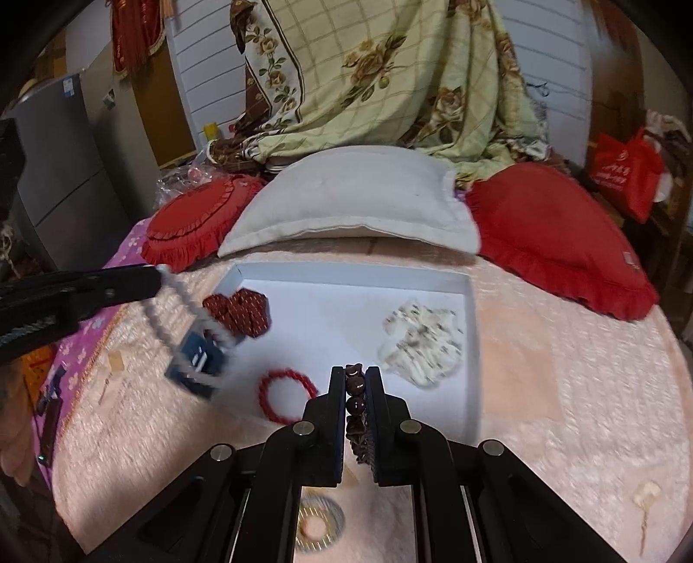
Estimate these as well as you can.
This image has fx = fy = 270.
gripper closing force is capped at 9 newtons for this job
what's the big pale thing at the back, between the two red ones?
it's a white pillow.
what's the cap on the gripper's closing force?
9 newtons
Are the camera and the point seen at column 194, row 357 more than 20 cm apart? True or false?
true
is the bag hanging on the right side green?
no, the bag on the right is red.
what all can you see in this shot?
there's a shallow white box with scrunchies and a red beaded loop, a black gripper, some pillows, a pale pink bed cover, a floral cloth, a red bag and a grey fridge-like cabinet.
